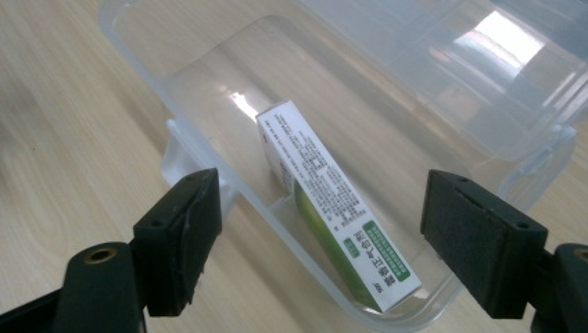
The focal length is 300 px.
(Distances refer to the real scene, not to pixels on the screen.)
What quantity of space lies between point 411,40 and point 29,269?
0.444m

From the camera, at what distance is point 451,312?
0.807 feet

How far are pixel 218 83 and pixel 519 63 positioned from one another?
0.334 metres

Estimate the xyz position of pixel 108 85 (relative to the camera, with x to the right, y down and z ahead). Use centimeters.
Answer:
(-20.4, -9.0, 33.1)

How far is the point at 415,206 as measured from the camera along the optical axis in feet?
0.913

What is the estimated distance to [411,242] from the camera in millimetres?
266

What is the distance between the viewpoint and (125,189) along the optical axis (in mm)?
287

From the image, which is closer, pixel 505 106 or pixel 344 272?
pixel 344 272

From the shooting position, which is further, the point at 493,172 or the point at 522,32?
the point at 522,32

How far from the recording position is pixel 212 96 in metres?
0.323

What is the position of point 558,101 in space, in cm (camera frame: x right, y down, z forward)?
(27.9, -6.8, 31.5)

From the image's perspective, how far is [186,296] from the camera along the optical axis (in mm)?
72

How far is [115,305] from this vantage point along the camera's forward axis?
0.050 m

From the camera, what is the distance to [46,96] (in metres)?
0.326

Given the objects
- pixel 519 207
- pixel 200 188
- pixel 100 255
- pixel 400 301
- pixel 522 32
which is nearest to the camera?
pixel 100 255

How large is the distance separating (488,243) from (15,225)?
0.367 metres

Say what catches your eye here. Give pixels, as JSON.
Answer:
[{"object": "clear plastic storage box", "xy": [208, 83]}]

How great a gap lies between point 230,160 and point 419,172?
183 mm
